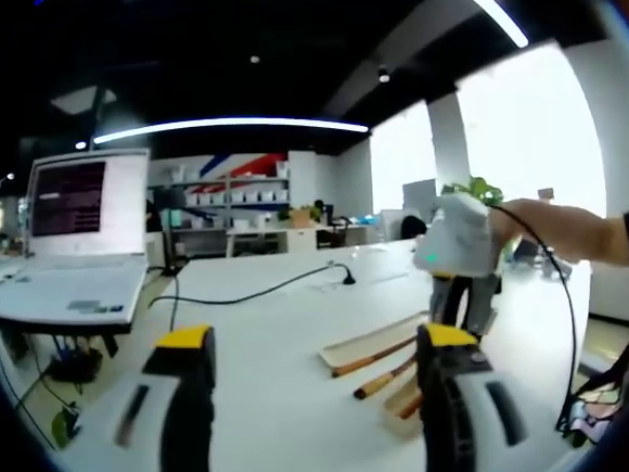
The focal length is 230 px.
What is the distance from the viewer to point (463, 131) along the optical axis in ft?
7.034

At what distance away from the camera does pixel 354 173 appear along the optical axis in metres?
4.887

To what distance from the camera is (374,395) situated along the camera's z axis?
0.672 ft

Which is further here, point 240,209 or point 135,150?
point 240,209

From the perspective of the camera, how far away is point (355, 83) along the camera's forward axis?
253.8 centimetres

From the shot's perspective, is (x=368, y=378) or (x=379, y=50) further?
(x=379, y=50)

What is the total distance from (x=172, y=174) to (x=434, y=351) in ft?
17.167

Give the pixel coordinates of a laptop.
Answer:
(67, 247)

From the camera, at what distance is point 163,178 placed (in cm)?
417.1

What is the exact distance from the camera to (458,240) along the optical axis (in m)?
0.159

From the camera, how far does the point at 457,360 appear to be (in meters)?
0.067

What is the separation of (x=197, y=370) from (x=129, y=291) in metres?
0.243

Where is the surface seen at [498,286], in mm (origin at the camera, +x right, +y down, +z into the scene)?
(183, 53, 167)

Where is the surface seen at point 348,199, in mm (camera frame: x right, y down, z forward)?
(790, -851, 5166)

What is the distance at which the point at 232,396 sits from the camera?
0.203m

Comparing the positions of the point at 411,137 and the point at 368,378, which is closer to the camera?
the point at 368,378

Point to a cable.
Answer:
(257, 293)

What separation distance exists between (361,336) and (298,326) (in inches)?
4.66

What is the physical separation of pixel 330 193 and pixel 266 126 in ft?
7.217
